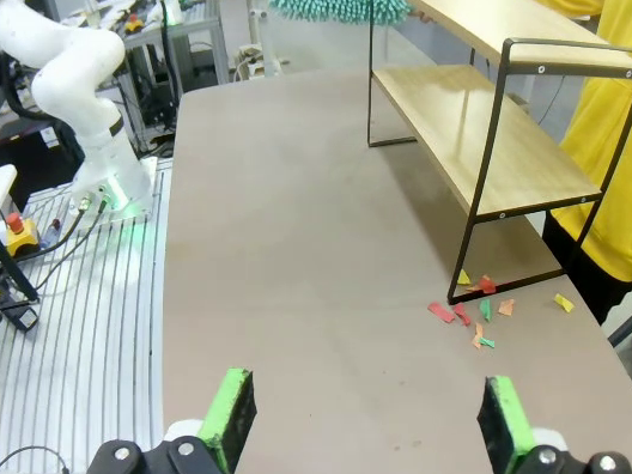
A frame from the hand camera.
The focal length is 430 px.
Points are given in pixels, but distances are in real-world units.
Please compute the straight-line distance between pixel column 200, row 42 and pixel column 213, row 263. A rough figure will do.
304 cm
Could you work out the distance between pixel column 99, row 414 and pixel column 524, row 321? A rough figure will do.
67 cm
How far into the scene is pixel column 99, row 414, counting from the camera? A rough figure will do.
61 cm
